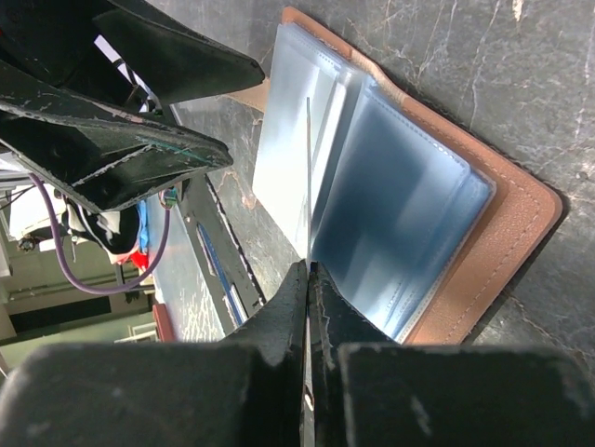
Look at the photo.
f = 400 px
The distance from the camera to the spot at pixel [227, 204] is 35.3 centimetres.
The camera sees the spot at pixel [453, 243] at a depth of 11.8 centimetres.
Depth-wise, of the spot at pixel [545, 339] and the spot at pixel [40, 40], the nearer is the spot at pixel [545, 339].
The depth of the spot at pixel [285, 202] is 20.8 centimetres.
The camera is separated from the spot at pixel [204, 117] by 37.9 centimetres.
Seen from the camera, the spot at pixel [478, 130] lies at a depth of 11.4 centimetres.
